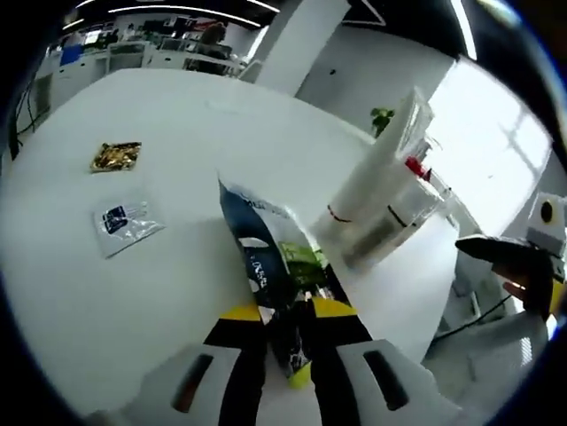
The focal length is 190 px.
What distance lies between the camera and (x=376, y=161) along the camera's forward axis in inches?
5.99

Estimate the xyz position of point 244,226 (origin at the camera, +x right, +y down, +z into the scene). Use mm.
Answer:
(-31, 10, 131)

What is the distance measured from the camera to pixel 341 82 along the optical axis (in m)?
2.494

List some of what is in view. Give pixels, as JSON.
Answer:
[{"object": "small clear packet", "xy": [127, 224]}, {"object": "little gold packet", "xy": [116, 156]}]

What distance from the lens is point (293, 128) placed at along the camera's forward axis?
47.8 centimetres

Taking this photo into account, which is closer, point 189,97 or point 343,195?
point 343,195

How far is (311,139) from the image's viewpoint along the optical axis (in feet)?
1.550

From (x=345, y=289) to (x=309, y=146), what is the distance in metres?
0.340

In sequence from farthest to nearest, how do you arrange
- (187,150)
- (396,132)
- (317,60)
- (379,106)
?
1. (317,60)
2. (379,106)
3. (187,150)
4. (396,132)

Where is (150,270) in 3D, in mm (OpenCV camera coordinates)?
(-101, 43, 106)

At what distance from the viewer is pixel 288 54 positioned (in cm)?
196.9

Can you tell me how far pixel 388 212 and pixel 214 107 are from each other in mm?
415

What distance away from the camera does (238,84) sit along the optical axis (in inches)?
27.14

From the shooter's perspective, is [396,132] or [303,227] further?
[303,227]

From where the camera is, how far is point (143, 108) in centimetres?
24.4

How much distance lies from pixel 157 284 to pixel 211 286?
4.2cm

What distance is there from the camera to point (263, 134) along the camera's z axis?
1.176 ft

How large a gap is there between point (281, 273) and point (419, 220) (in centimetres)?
15.2
